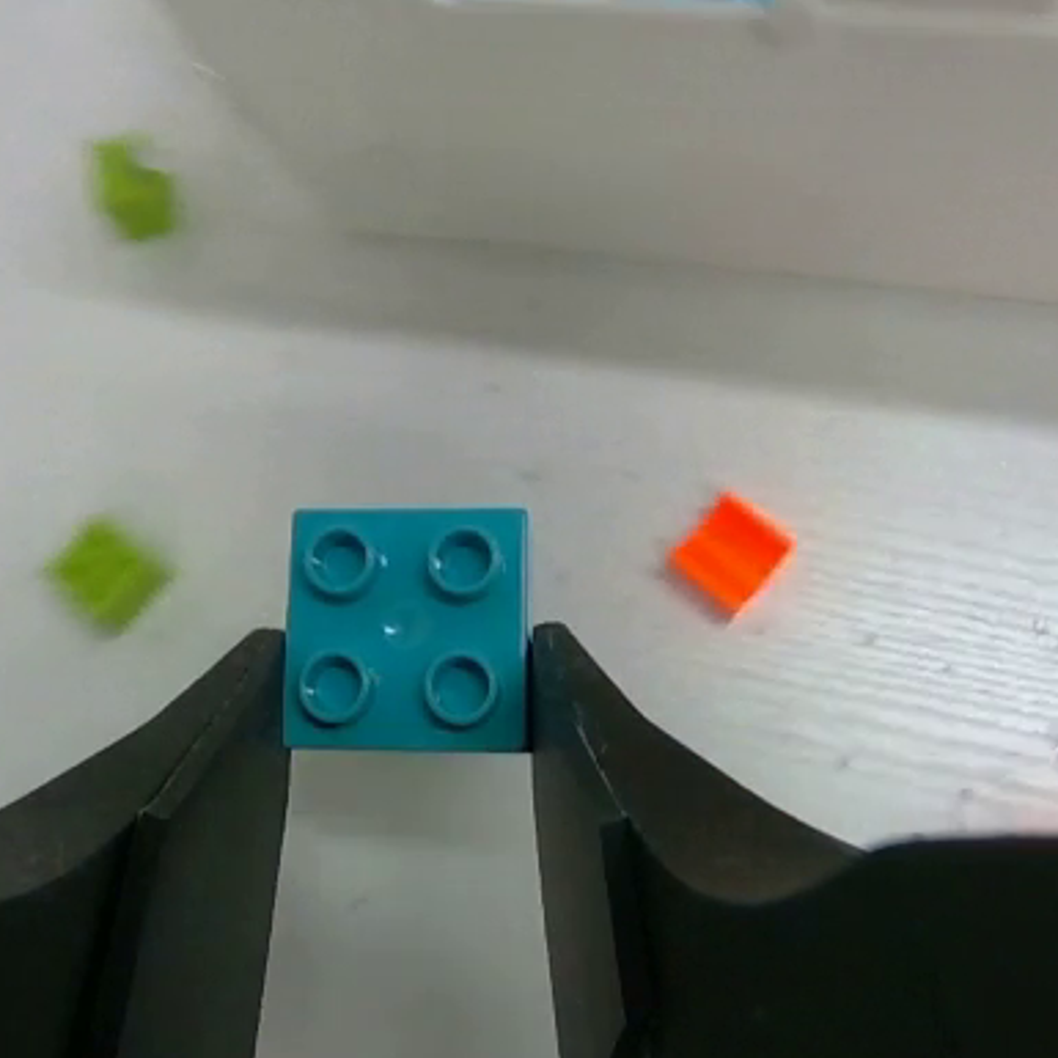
Prompt: Compare the small orange lego at pixel [735, 550] and the teal-blue brick at pixel [405, 597]. Which is longer in real life?
Response: the teal-blue brick

Prompt: Find the teal-blue brick at pixel [405, 597] in the image. Is the lime green brick at pixel [105, 572] to the right or left of it?
Response: left

Prompt: Would you say the teal-blue brick at pixel [405, 597] is farther from the viewer than the lime green brick at pixel [105, 572], or closer to the viewer?
Response: closer

Prompt: in this photo, which way does the lime green brick at pixel [105, 572] have to slide to end up at the small orange lego at pixel [735, 550]: right or left?
Response: right

